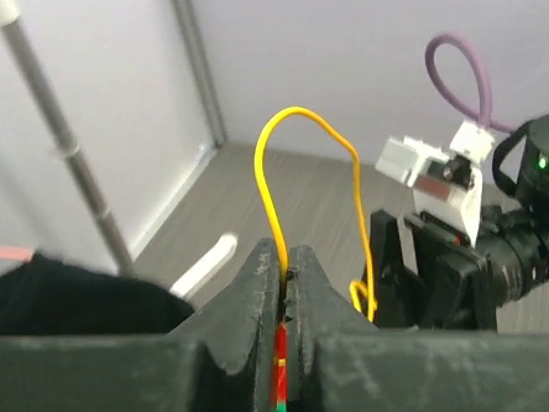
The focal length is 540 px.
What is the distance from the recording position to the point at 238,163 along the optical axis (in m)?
1.11

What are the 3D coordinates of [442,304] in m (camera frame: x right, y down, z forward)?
(0.102, 0.060, 0.325)

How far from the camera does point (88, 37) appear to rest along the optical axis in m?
0.80

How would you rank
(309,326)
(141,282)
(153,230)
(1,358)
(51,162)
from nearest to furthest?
(1,358) → (309,326) → (141,282) → (51,162) → (153,230)

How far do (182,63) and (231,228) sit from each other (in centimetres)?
33.1

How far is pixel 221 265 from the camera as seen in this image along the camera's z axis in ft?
2.97

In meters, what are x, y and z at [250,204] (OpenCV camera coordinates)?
(-0.045, -0.003, 1.007)

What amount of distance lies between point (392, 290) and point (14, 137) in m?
0.56

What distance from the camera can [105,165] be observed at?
87.6 cm

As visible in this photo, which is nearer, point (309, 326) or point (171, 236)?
point (309, 326)

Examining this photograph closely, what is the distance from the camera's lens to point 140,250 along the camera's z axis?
0.97 m

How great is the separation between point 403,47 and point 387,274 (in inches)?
23.05

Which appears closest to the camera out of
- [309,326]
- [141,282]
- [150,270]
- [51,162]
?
[309,326]

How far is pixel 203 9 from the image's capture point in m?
0.96

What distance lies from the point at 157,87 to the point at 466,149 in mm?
735

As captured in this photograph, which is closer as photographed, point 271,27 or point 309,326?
point 309,326

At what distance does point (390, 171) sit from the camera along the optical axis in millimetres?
335

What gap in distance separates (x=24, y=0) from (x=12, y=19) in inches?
10.16

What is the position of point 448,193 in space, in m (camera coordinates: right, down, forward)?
(0.107, -0.008, 0.328)

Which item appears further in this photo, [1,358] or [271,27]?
[271,27]

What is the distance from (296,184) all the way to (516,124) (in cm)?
40.3

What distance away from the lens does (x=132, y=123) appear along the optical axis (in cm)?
92.1

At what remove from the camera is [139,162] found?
95.3 centimetres
